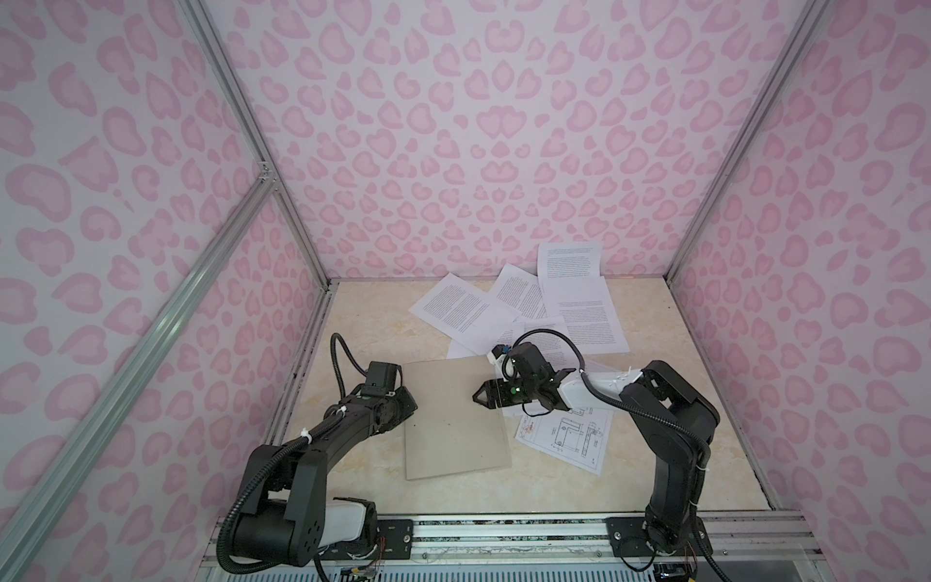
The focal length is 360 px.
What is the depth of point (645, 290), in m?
1.208
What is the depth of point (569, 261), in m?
1.208
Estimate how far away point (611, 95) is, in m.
0.842
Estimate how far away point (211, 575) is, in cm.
72.0
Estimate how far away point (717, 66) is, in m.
0.788
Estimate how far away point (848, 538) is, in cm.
68.2
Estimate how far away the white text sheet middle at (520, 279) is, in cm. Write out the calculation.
Actual span ≈ 14.0 cm
Edge pixels: (499, 275), (540, 283)
Span in pixels = √((540 - 499)² + (283 - 275)²) = 42 px
Distance = focal length × actual span / span in pixels = 360 × 14.0 / 42 = 120.0 cm
